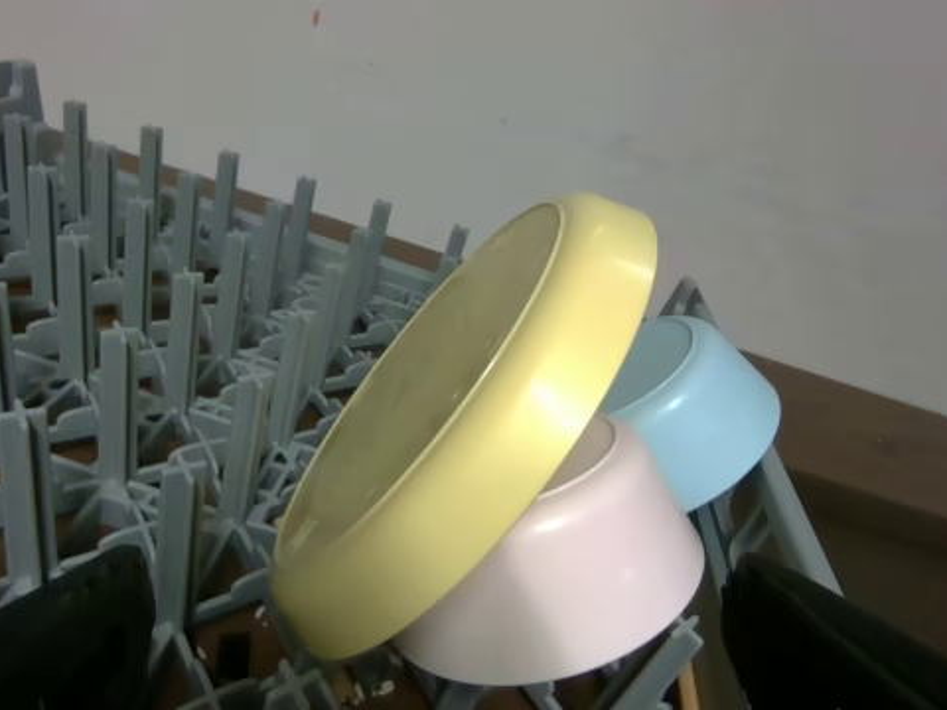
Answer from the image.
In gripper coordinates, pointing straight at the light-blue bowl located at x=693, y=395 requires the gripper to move down.
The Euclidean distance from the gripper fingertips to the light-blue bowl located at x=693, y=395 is 20.5 centimeters.
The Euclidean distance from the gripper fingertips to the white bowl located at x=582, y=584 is 10.7 centimeters.
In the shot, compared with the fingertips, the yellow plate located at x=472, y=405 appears higher.
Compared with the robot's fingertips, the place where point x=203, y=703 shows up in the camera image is lower.
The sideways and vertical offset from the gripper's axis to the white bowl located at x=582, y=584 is 4.2 centimeters to the right and 7.0 centimeters down.
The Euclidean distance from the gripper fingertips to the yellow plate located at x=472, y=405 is 5.8 centimeters.
